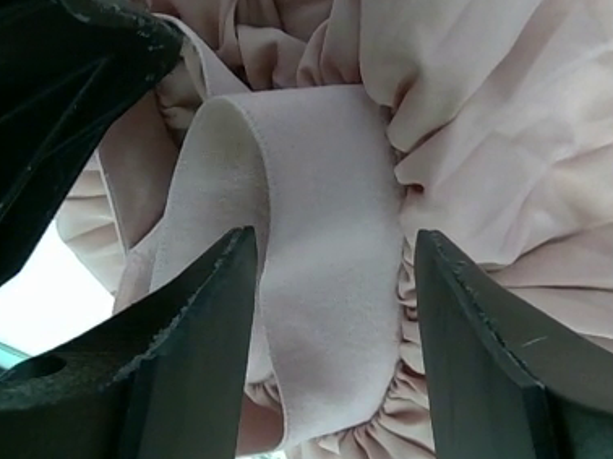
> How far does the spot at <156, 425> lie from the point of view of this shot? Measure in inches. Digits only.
3.2
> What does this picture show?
A close-up of pale pink gathered fabric with a smooth band, between two dark gripper fingers, with something shiny and black at the upper left.
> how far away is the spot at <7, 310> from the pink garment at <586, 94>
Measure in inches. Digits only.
8.9
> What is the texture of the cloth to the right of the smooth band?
Gathered, with soft folds
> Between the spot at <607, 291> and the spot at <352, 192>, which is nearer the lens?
spot at <352, 192>
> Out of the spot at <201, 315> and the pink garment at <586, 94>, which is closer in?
spot at <201, 315>
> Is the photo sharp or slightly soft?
Slightly soft and grainy
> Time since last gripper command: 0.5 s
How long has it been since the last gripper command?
It has been 0.5 seconds since the last gripper command.
